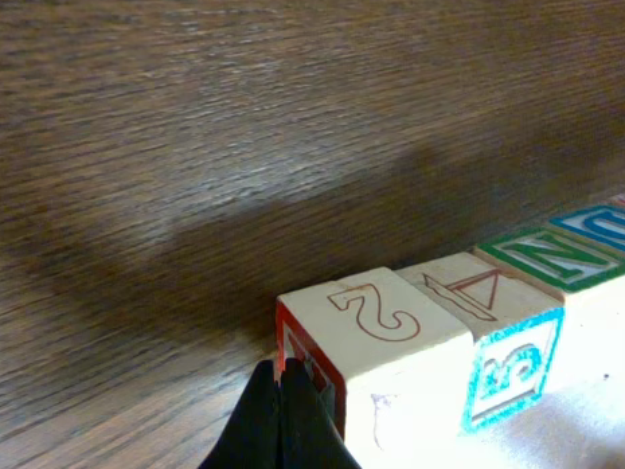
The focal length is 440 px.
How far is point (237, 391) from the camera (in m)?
0.105
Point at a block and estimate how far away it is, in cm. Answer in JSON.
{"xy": [512, 316], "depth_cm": 9.6}
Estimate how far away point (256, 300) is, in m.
0.098
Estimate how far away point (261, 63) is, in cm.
8.1
